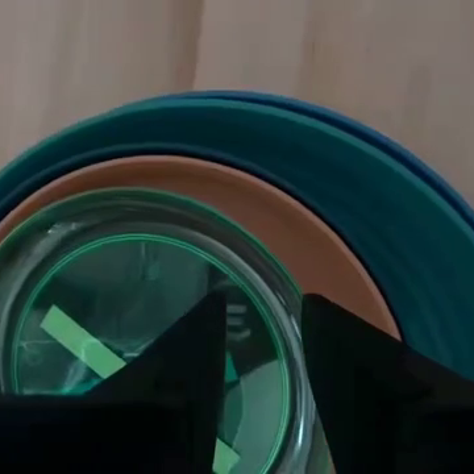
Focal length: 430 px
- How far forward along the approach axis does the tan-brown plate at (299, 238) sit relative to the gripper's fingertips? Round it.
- around 4 cm
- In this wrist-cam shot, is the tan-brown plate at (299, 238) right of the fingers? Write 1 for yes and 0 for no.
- 1
